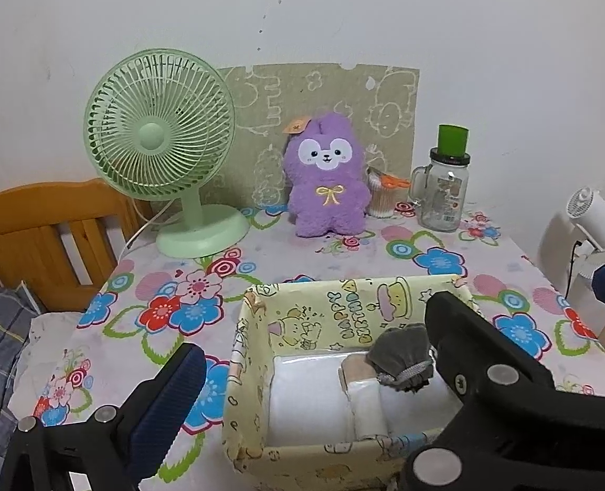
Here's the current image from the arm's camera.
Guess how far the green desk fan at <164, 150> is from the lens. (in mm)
about 374 millimetres
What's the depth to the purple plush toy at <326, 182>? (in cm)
about 51.5 centimetres
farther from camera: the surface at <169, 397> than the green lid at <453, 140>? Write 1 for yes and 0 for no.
0
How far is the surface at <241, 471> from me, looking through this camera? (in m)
about 0.143 metres
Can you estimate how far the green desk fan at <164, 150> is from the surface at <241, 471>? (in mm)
about 364 millimetres
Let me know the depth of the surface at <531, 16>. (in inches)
about 17.2 inches
